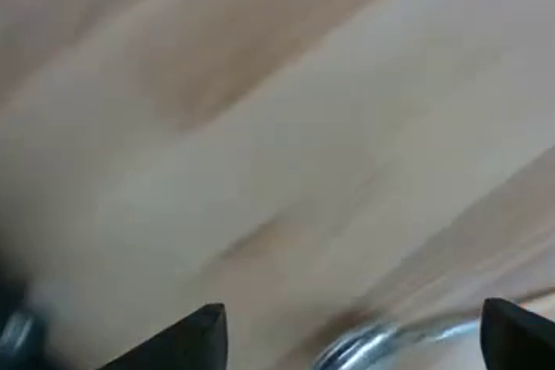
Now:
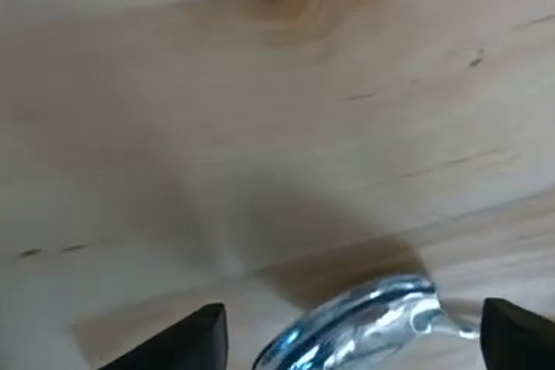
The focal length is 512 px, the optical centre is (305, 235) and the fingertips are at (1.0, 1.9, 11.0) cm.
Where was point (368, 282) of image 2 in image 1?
[341, 337]
